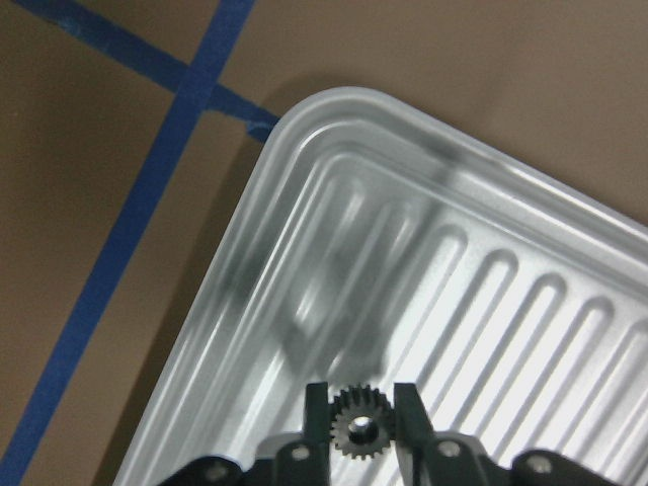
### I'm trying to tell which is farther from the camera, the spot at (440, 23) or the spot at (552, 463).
The spot at (440, 23) is farther.

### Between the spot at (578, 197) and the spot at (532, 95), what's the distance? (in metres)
0.037 m

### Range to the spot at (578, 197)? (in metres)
0.157 m.

